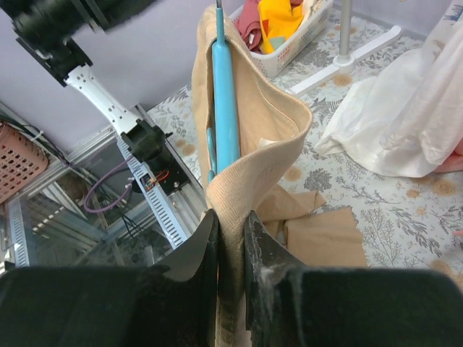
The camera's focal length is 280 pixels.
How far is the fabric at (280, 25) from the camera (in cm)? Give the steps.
Real size ≈ 11.2 cm
Edges: (261, 27), (300, 25)
Apparent size = sqrt((300 - 261)^2 + (27 - 25)^2) = 39 px
Depth = focal length * real size / apparent size = 280 * 11.2 / 39 = 80.4 cm
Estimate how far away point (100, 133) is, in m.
0.928
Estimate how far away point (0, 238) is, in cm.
79.3
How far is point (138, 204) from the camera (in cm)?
113.2
